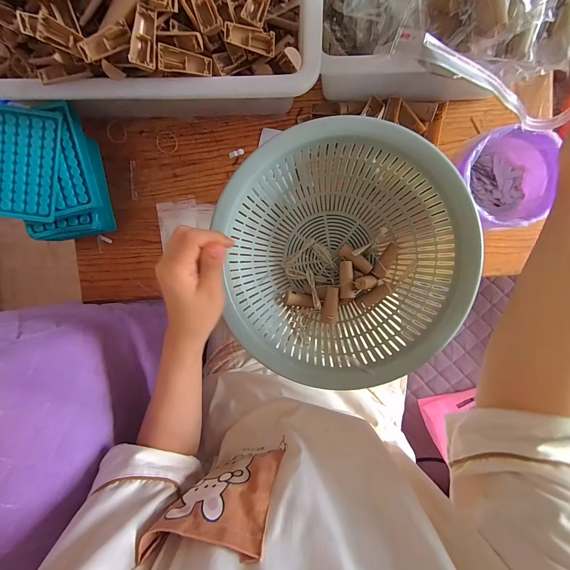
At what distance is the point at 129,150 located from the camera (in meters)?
0.42

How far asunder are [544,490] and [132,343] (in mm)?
421

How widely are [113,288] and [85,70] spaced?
0.901 feet

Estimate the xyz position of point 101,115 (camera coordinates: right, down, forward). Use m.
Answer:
(-0.259, -0.239, 0.404)

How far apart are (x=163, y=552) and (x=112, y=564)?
0.04m

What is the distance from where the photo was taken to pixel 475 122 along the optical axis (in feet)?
1.30

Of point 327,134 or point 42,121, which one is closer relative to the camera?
point 327,134

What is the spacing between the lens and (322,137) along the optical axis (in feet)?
1.00

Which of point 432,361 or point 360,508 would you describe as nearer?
point 360,508

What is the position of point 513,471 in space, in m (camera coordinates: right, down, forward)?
(0.178, 0.145, 0.223)

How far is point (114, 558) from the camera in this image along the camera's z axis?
0.21m

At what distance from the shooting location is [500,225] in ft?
1.07

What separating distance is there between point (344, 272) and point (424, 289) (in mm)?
101

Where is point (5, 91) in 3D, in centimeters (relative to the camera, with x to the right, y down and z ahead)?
(-28.0, -19.4, 28.7)

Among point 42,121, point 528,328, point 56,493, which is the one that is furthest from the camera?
point 42,121

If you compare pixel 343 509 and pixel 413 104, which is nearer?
pixel 343 509

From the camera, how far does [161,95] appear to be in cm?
30.5

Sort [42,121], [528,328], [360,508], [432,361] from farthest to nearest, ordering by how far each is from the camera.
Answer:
[432,361], [42,121], [360,508], [528,328]

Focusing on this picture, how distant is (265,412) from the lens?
1.210 ft

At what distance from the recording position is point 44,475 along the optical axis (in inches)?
10.28

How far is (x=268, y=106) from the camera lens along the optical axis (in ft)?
1.30

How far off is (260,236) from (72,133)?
0.850 ft

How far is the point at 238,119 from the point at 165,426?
0.40 metres
